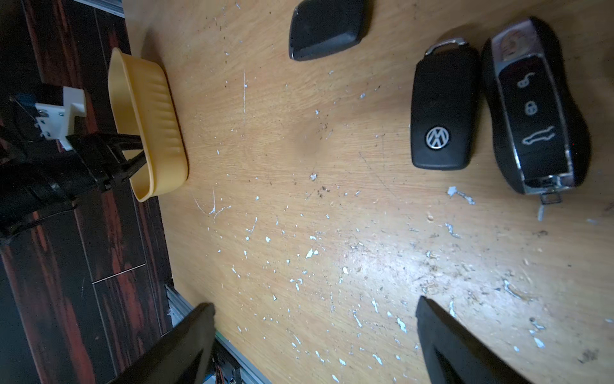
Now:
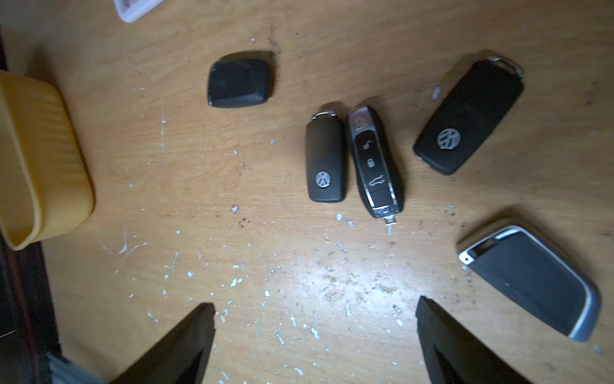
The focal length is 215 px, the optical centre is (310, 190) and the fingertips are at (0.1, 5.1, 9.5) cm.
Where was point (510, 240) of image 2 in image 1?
out of view
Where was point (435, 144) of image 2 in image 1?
out of view
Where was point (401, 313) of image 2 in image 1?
[544, 331]
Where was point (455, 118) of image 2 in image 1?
out of view
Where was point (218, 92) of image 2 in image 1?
[301, 39]
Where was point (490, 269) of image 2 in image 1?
out of view
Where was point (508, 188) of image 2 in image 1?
out of view
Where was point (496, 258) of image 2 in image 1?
out of view
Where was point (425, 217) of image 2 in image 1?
out of view
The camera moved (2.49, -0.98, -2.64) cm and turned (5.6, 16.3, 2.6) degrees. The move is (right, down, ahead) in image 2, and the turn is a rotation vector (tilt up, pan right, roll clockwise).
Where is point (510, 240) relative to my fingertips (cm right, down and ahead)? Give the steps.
Same point in image 1: out of view, so can't triangulate
Depth by eye ~ 13.2 cm
Right of the camera ~ 12.3 cm
Down from the camera ~ 2.9 cm
From the fingertips = (right, down, depth) - fingertips = (12.3, 2.9, 13.2) - (0.1, 5.1, 9.5) = (12.2, -2.2, 3.7) cm
Would closing now pinch that exact spot? no
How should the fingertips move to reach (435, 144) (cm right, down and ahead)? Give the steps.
Same point in image 1: out of view, so can't triangulate
Depth by eye ~ 13.9 cm
Right of the camera ~ 8.1 cm
Down from the camera ~ -2.7 cm
From the fingertips = (right, down, depth) - fingertips = (8.1, -2.7, 13.9) - (0.1, 5.1, 9.5) = (8.0, -7.8, 4.4) cm
Would closing now pinch that exact spot? no
